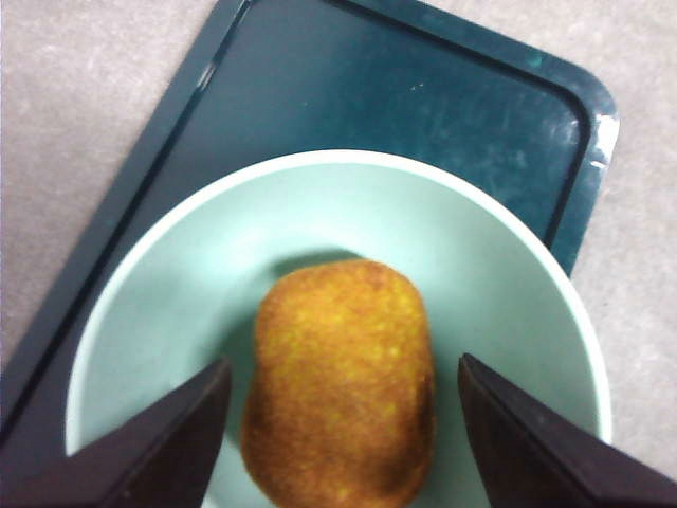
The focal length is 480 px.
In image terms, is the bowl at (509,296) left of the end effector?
no
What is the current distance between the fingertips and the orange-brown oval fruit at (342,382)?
0.5 cm
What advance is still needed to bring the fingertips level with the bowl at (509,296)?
1.2 cm
